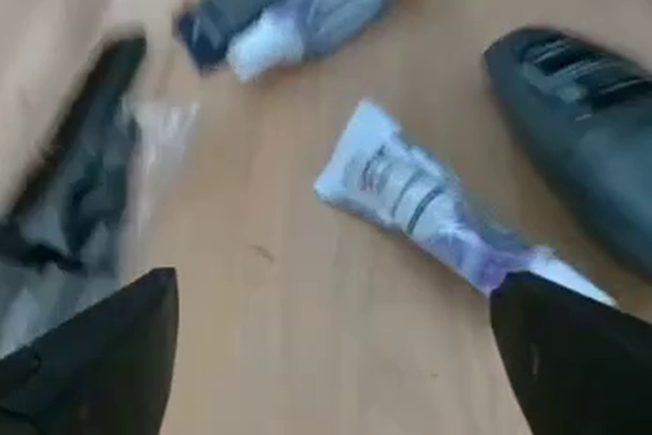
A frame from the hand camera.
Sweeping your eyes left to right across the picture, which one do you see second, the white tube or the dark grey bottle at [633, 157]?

The dark grey bottle.

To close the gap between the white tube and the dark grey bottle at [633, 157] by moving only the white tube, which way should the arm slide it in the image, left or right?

Right.

